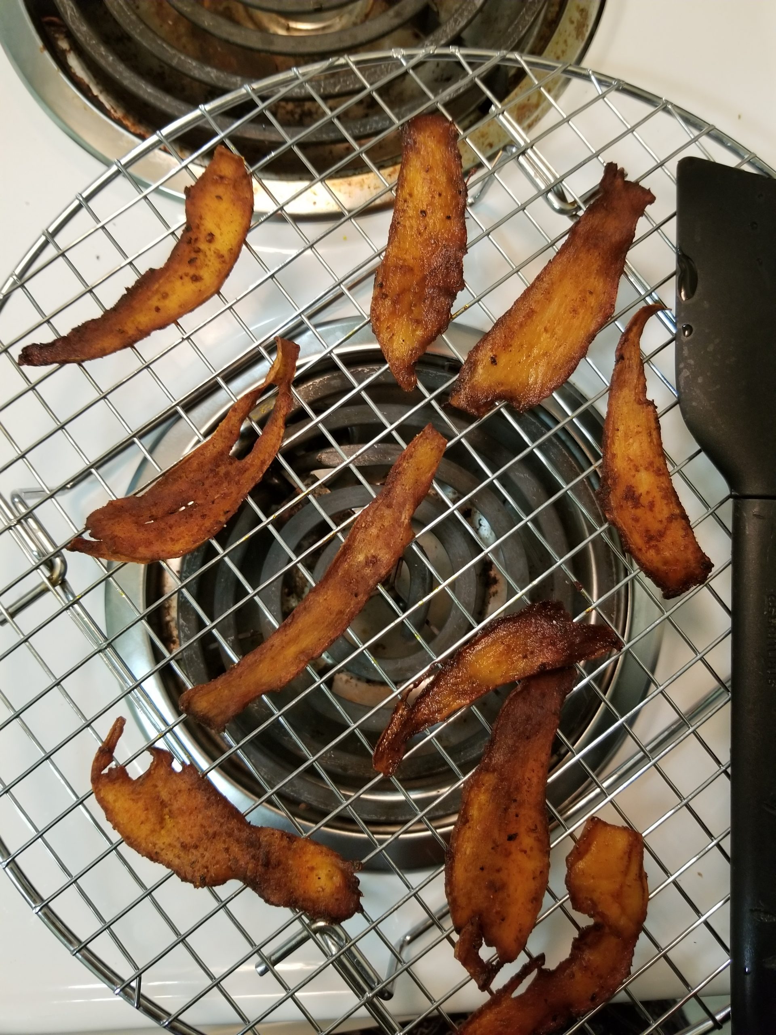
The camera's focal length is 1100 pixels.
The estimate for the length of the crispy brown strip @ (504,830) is 103mm.
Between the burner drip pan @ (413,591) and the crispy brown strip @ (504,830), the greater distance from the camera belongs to the burner drip pan.
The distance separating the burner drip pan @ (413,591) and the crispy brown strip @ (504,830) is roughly 101mm.
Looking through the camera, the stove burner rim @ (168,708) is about 376mm away.
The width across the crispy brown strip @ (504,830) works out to 30mm.
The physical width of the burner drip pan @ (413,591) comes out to 197mm.
